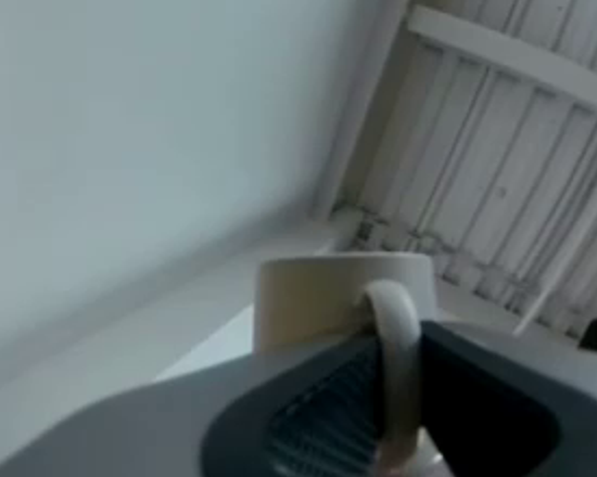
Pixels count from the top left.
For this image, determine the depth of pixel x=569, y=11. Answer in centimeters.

Pixel x=569, y=11 sits about 107.6 cm away.

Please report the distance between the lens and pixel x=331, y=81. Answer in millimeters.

Close to 1403 mm.

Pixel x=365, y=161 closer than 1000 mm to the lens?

No

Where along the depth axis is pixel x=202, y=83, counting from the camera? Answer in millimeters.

Somewhere near 898 mm.

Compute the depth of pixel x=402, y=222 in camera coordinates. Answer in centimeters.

Roughly 210.9 cm.

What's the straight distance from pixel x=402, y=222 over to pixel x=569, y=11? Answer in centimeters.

Around 167.8 cm.

